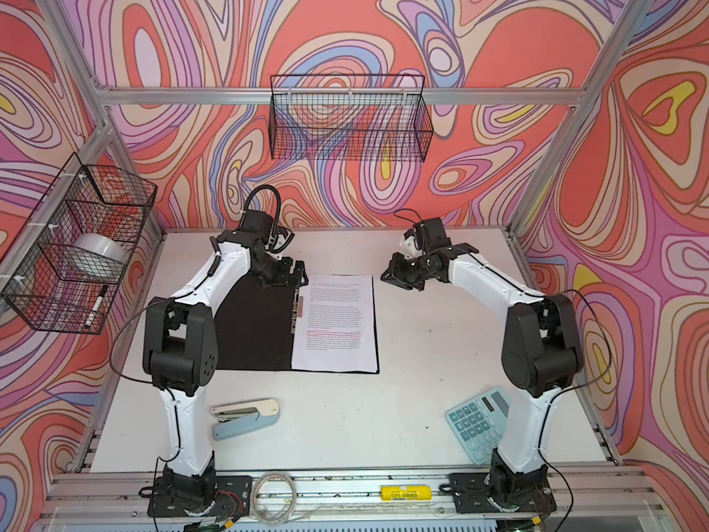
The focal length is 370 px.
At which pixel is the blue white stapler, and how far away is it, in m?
(242, 416), 0.823 m
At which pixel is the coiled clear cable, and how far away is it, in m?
(287, 515), 0.715 m
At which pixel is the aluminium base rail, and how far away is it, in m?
(595, 493), 0.764 m
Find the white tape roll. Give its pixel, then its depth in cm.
(100, 243), 75.4 cm
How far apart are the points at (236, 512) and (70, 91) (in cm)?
97.3
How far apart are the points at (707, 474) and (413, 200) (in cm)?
88.6
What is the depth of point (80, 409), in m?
0.857
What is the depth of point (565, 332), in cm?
53.8
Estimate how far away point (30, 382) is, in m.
0.717
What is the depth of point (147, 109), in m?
0.960
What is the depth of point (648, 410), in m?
0.760
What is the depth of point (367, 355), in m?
0.939
